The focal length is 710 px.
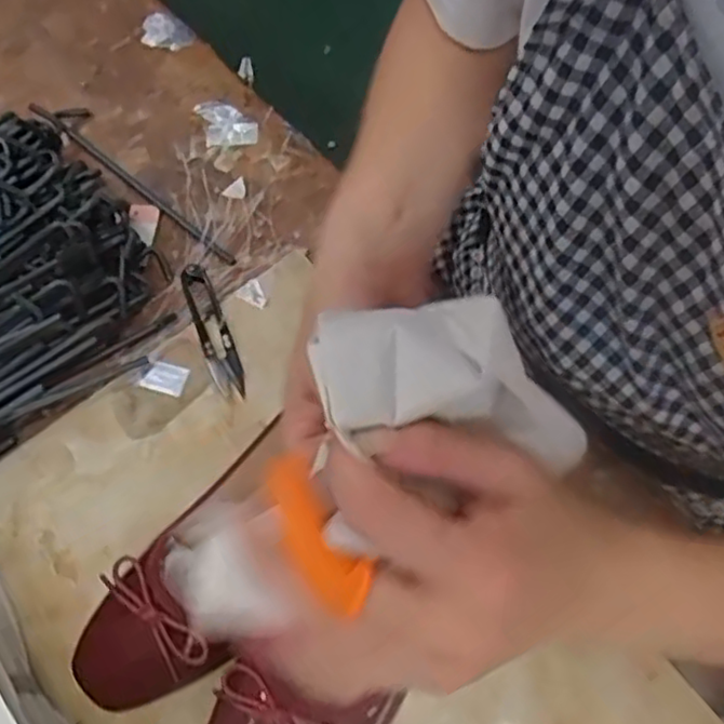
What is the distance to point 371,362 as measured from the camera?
0.239m

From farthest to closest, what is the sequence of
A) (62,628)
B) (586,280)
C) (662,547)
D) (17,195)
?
(17,195) > (62,628) > (586,280) > (662,547)

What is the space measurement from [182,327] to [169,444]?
3.28 inches

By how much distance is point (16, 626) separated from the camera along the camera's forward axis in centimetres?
41.8

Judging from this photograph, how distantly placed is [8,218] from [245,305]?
0.169 meters

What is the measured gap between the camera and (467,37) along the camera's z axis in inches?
13.88

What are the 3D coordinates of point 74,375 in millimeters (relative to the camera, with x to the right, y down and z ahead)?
(-194, 9, 476)

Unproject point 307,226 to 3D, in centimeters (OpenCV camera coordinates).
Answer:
(-4.0, -9.9, 51.4)

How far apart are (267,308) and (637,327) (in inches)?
10.36

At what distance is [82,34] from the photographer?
0.618m

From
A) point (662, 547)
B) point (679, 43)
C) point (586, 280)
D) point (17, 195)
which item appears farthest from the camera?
point (17, 195)

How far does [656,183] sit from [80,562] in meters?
0.381

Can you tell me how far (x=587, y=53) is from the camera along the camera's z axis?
25.7 cm

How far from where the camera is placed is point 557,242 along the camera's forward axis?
0.306m

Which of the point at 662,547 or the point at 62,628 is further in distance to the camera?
the point at 62,628

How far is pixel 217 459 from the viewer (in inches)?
17.94

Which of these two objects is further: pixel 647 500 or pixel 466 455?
pixel 647 500

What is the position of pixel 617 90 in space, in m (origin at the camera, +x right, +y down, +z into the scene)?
(0.094, -0.099, 0.258)

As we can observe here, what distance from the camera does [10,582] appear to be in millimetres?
428

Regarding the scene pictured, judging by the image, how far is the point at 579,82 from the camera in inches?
10.50

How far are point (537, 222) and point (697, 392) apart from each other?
0.101 m

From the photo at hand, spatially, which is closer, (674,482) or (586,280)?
(586,280)

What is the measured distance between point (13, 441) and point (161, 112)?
0.282 m
